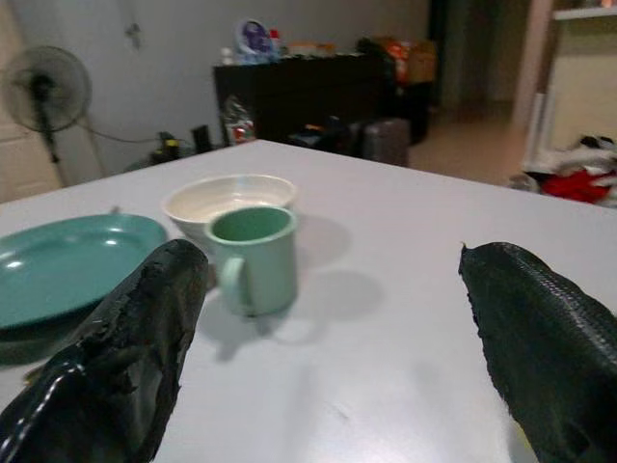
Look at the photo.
Question: Checking: how far is the spot at pixel (144, 361) from my camera right now (mm)?
Answer: Roughly 64mm from the viewpoint.

Question: Does the spot at pixel (259, 338) appear closer to the camera than the spot at pixel (175, 311) in this picture? Answer yes or no.
Answer: no

Question: Range to the spot at pixel (97, 330) (mm)?
Answer: 61mm from the camera.

Question: So how far away from us is the spot at pixel (238, 234) in this picture (mm)?
Answer: Roughly 386mm.

Question: How far is the spot at pixel (373, 350) from me, looking through this camera (mm)?
Answer: Estimated at 316mm.

Question: Could you estimate how far the spot at pixel (180, 227) is from the camera (mm)?
Answer: 421mm from the camera.

